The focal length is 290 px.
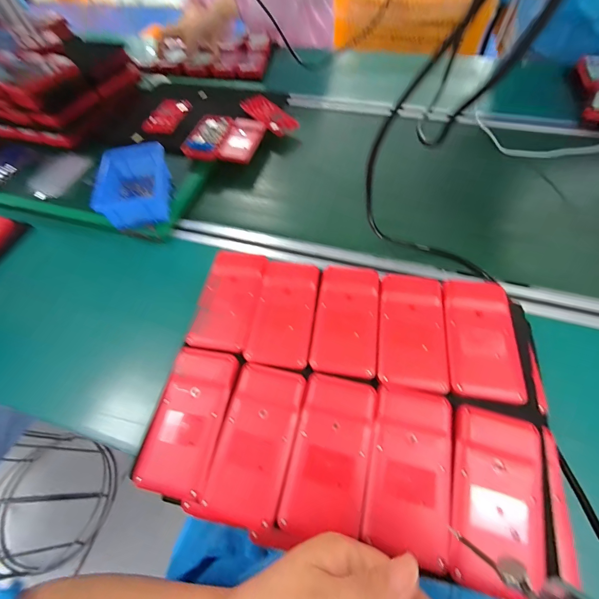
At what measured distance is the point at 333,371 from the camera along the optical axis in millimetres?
272

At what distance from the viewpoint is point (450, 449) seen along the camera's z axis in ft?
0.769

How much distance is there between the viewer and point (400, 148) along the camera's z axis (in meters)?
0.766

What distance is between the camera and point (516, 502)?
21.5 cm

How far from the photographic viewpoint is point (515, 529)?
0.207 meters

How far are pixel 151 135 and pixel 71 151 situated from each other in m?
0.164

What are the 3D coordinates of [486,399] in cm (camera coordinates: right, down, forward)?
(16.2, 8.7, 25.1)

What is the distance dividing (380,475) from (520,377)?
0.498 ft

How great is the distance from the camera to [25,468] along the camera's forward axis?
994 mm

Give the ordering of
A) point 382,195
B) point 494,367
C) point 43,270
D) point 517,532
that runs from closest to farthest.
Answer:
point 517,532 < point 494,367 < point 43,270 < point 382,195

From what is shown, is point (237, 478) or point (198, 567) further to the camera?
point (198, 567)

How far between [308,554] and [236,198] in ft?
1.753

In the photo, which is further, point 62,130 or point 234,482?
point 62,130

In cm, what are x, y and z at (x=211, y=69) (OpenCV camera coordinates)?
(-23.2, -61.1, 76.6)

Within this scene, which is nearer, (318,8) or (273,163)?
(273,163)

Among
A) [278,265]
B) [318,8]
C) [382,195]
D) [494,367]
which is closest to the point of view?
[494,367]

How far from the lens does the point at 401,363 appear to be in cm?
27.0

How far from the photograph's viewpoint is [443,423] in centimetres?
24.2

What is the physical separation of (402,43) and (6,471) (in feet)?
7.540

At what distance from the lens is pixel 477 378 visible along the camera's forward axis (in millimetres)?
259

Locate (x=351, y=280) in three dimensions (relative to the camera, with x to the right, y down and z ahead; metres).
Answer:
(0.057, -0.021, 0.317)

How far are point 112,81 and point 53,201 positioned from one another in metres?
0.290

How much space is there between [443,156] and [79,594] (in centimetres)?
94.6
